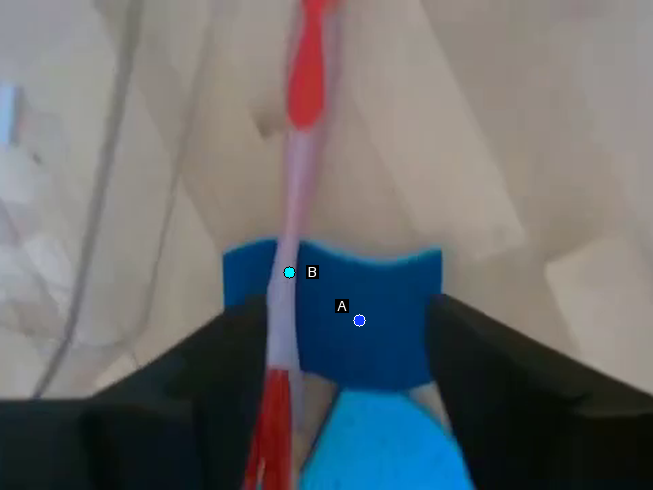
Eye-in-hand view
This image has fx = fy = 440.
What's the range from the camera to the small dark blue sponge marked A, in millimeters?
206 mm
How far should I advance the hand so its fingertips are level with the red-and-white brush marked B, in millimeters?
93 mm
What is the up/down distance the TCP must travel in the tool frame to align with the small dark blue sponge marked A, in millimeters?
50 mm down
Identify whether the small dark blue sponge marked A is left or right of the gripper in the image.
Right
